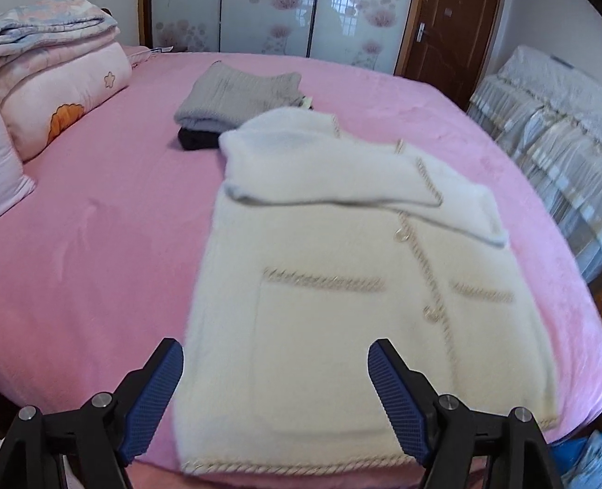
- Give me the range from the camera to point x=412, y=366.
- 276mm
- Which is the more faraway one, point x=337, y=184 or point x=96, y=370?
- Point x=337, y=184
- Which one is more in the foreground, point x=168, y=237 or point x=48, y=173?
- Point x=168, y=237
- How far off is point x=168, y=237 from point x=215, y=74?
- 460mm
